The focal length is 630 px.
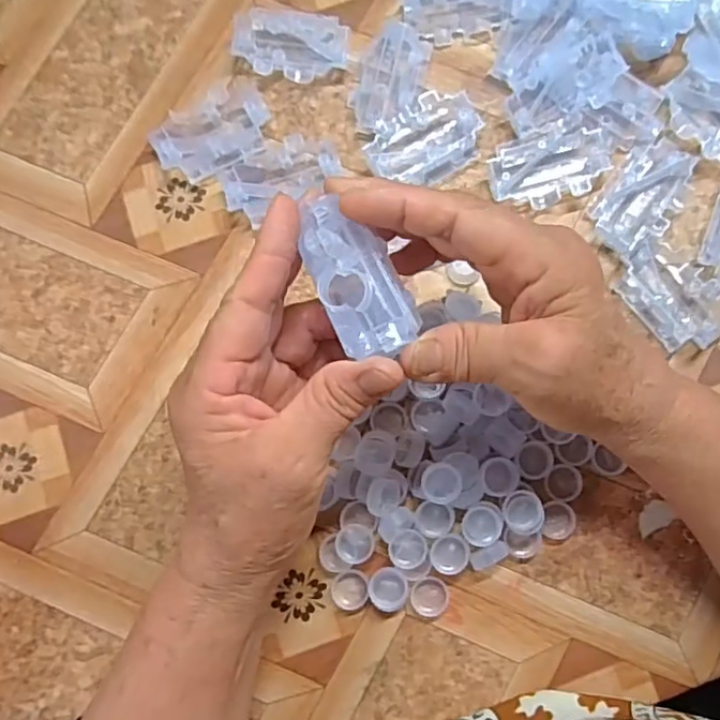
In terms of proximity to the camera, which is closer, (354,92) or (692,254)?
(692,254)

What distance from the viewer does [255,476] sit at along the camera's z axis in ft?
0.81

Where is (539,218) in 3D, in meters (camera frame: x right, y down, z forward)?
(0.109, -0.083, 0.369)

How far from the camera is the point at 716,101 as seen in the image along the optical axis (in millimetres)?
360

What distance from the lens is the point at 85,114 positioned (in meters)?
0.42

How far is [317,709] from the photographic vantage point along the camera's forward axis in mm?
328

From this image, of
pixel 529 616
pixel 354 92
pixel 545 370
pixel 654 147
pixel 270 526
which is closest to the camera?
pixel 545 370

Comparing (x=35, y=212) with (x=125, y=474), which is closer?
(x=125, y=474)

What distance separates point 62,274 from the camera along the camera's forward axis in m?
0.40

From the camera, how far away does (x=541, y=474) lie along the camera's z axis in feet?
1.08

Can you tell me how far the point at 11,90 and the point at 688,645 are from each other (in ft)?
1.66

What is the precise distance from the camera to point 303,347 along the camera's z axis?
294mm

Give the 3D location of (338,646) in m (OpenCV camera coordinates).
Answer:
(-0.009, 0.154, 0.334)

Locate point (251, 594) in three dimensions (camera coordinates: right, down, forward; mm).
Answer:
(-44, 101, 272)

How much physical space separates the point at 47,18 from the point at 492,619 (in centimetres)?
44.7

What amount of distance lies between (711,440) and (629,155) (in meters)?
0.19

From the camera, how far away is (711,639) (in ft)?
1.00

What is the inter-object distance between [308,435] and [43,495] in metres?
0.20

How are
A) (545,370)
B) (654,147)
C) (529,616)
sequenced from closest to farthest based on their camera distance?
(545,370) < (529,616) < (654,147)

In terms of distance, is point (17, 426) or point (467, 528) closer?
point (467, 528)

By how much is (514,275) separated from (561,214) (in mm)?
149

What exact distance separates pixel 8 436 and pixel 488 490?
0.27 meters

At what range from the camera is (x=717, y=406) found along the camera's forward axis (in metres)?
0.26
